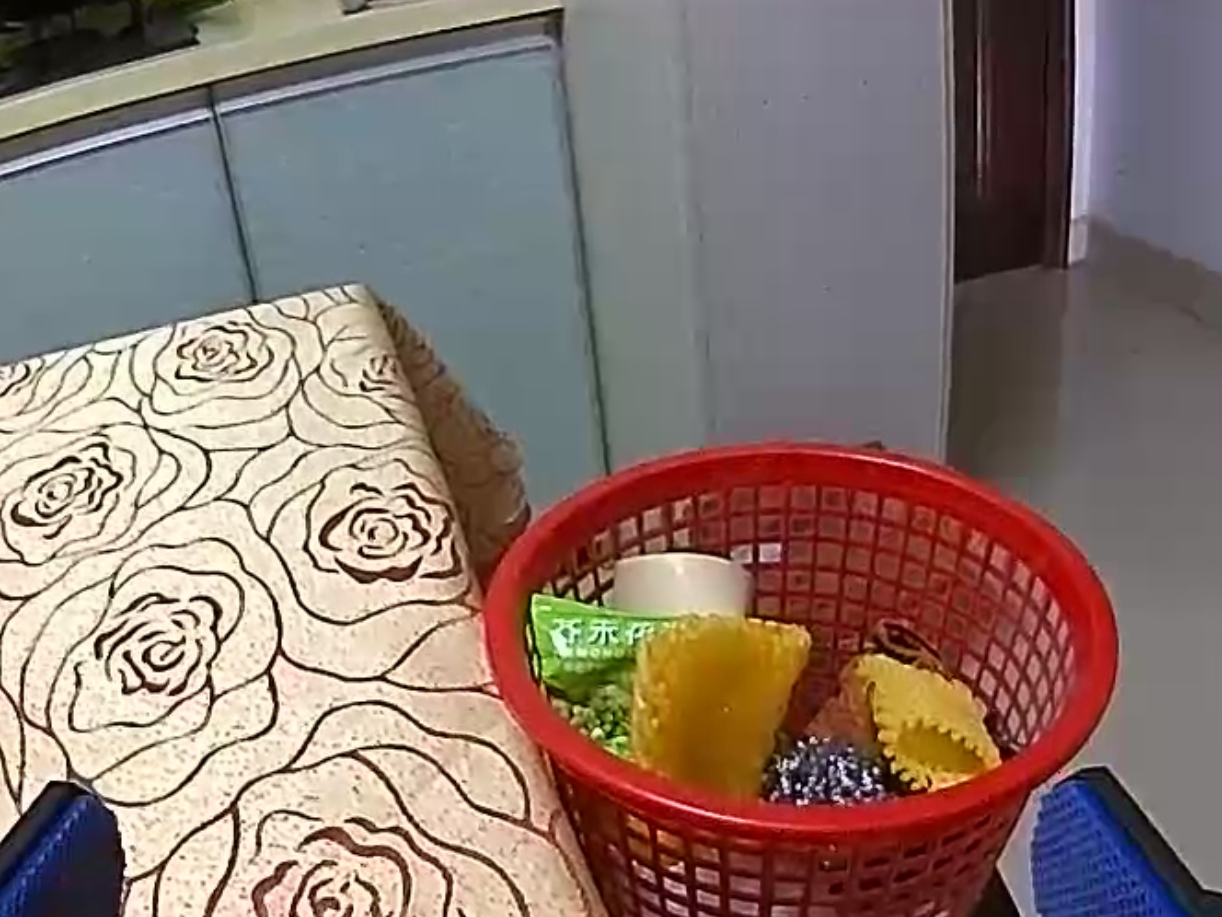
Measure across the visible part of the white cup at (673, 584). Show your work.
Actual size: about 5.1 cm
Endpoints: (608, 584), (751, 584)
Apparent size = 751 - 608 = 143 px
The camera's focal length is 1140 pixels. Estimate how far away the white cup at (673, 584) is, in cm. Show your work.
Depth = focal length * actual size / apparent size = 1140 * 5.1 / 143 = 40.7 cm
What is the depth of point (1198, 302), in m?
2.055
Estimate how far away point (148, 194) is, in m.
1.092
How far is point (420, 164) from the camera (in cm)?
118.9
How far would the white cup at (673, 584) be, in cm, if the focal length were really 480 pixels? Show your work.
Depth = focal length * actual size / apparent size = 480 * 5.1 / 143 = 17.1 cm
